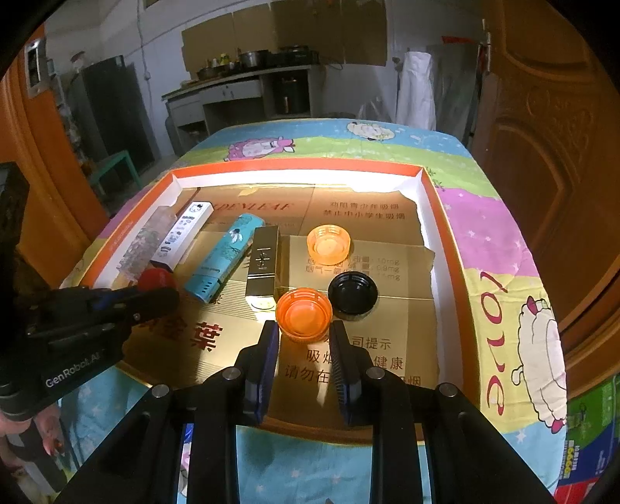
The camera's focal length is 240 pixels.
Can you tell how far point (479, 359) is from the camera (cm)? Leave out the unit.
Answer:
8.7
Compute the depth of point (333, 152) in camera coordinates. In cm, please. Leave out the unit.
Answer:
30.3
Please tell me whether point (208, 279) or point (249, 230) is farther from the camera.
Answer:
point (249, 230)
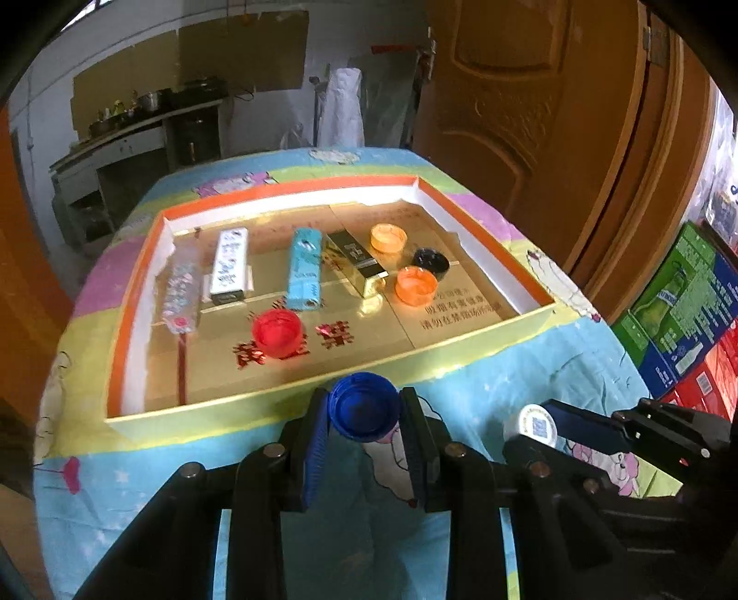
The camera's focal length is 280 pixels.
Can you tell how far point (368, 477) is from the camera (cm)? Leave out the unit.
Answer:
12.5
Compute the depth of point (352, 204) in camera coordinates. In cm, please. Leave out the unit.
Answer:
30.0
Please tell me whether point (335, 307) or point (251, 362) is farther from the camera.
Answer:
point (335, 307)
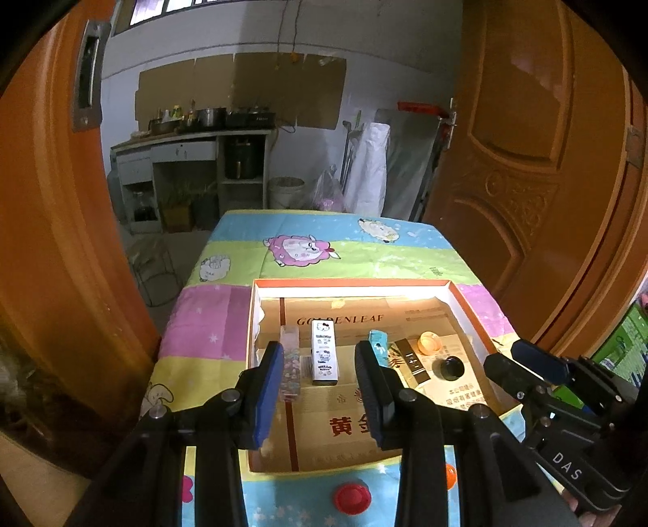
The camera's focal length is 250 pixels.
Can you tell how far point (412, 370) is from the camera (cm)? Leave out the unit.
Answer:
24.1
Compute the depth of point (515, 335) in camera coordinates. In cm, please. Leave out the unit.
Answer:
32.5
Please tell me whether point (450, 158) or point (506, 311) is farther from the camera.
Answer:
point (450, 158)
